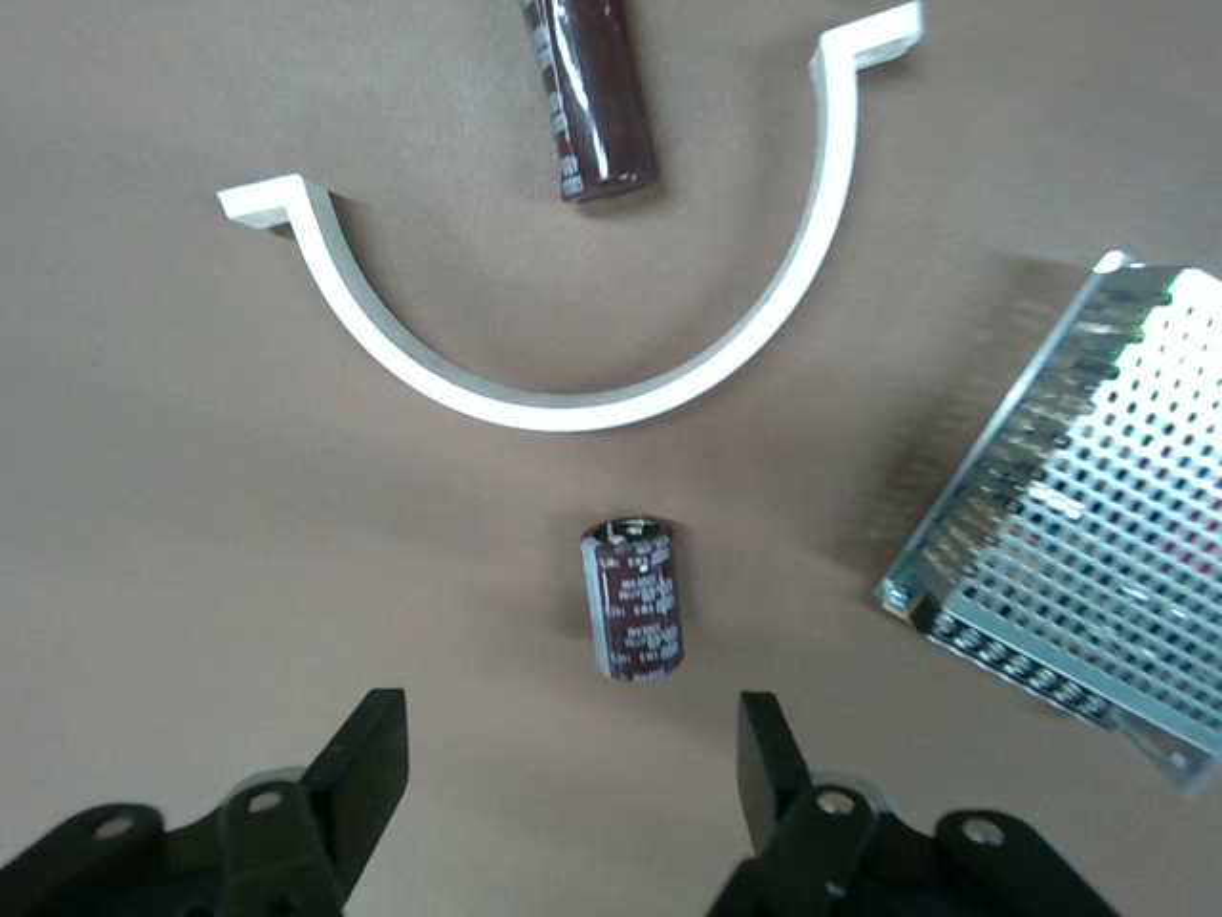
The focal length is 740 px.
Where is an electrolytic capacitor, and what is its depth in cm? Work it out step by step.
Pixel: (625, 553)
Endpoints: (624, 520), (640, 678)
Size in pixels = √((640 − 624)² + (678 − 520)²) = 159 px
Physical size ≈ 5.1 cm
Depth = focal length × physical size ÷ size in pixels = 740 × 5.1 ÷ 159 = 23.7 cm
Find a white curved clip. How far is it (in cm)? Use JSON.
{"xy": [875, 39], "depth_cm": 18.8}
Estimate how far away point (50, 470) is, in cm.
26.1
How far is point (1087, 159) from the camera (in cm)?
21.5
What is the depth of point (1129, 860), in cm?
27.3
